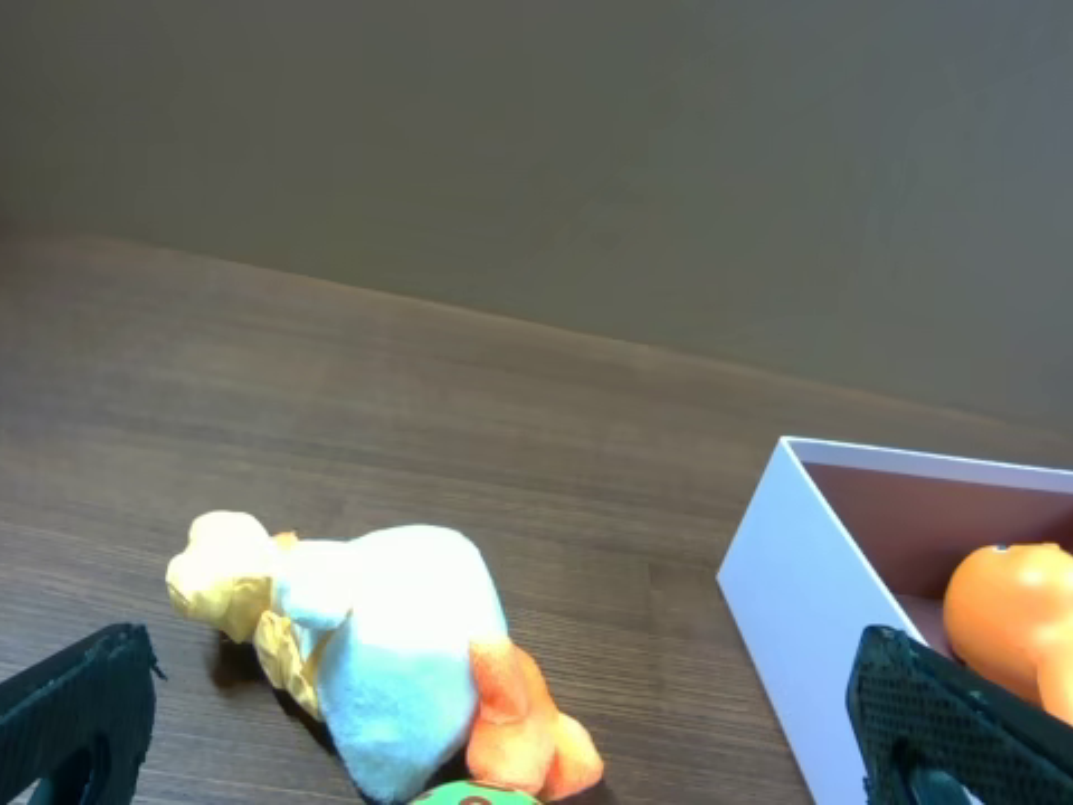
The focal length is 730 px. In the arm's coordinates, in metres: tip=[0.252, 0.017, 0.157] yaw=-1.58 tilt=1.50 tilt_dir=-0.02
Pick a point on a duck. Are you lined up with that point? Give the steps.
Duck: at (383, 649)
Spot straight below the gripper: below the picture
Gap right in the picture ≈ -0.018 m
Gap up in the picture ≈ 0.099 m
Picture right, in the arm's axes = (cos(yaw), sin(yaw)) = (cos(-1.58), sin(-1.58)) = (-0.009, -1.000)
Picture up, in the arm's axes = (-sin(yaw), cos(yaw)) = (1.000, -0.009)
Move = gap right * picture right + gap up * picture up = -0.018 * (-0.009, -1.000) + 0.099 * (1.000, -0.009) = (0.099, 0.017) m
Target = tip + move = (0.252, 0.017) + (0.099, 0.017) = (0.351, 0.034) m
Distance to move = sqrt(0.099^2 + 0.017^2) = 0.100 m
Lined up (within 0.02 m)? 0.100 >= 0.02, so no
